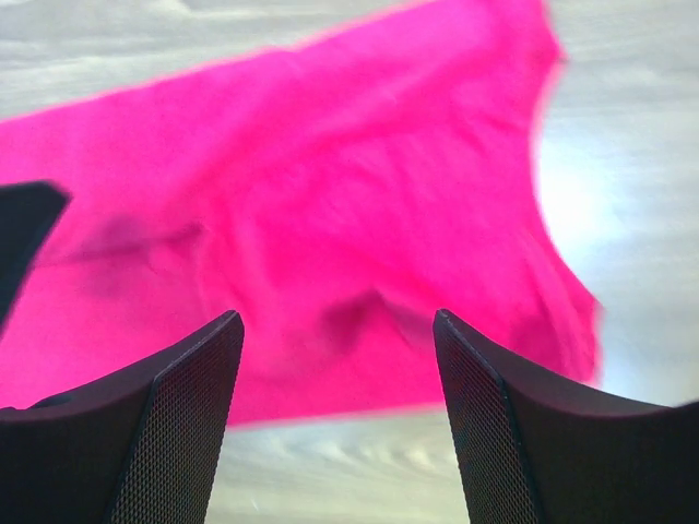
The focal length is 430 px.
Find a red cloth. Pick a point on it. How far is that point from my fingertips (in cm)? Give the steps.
Where the fingertips would meet: pixel (334, 321), depth ≈ 14.9 cm
Red cloth: pixel (331, 190), depth ≈ 24.5 cm
Forward = object depth - fingertip depth = 24.5 - 14.9 = 9.6 cm
Right of the fingertips ≈ -0.6 cm
Down from the fingertips ≈ -6.2 cm
Distance = √(forward² + right² + down²) = √(9.6² + (-0.6)² + (-6.2)²) = 11.4 cm
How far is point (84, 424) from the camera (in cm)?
6.3
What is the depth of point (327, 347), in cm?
23.7
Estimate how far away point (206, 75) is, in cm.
25.1
